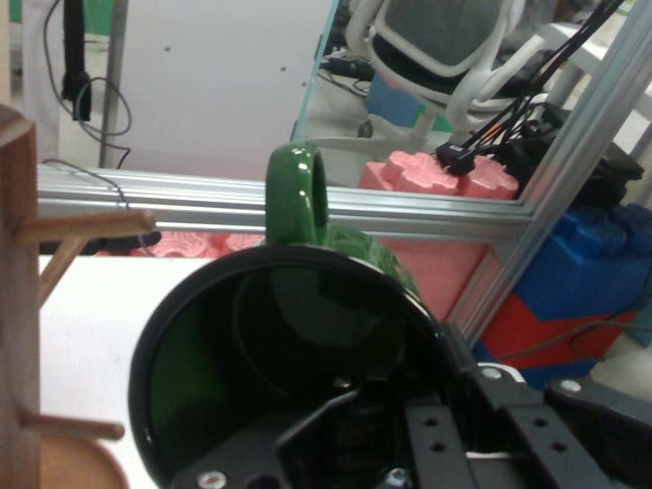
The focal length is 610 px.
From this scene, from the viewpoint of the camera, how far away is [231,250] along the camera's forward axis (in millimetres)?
1061

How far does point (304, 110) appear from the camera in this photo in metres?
1.088

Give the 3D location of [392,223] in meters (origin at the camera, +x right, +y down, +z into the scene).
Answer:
(0.108, -0.033, 1.005)

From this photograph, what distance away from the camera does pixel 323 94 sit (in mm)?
2745

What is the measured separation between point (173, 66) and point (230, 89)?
9.7cm

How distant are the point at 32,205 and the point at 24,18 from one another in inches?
28.34

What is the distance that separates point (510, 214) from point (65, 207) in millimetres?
750

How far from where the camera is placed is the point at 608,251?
46.24 inches

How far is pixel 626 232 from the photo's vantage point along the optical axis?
1214 millimetres

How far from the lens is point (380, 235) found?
3.312 ft

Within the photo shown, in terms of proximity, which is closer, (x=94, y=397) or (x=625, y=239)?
(x=94, y=397)

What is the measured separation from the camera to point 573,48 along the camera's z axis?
1051 millimetres

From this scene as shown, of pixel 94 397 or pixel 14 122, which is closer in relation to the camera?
pixel 14 122

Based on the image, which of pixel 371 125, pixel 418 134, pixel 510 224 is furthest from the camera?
pixel 371 125

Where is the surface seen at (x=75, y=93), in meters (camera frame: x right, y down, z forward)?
(-0.419, -0.252, 1.040)

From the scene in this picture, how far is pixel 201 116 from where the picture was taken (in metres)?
1.030

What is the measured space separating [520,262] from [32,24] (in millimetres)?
924

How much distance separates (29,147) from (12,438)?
0.183 meters

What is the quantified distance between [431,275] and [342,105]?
5.261 ft

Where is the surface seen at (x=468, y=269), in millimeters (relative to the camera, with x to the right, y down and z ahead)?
(297, 54, 1293)

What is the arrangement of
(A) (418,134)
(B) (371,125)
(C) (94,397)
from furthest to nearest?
(B) (371,125) → (A) (418,134) → (C) (94,397)

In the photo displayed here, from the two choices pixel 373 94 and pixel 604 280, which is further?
pixel 373 94

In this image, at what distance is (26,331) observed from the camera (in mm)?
284
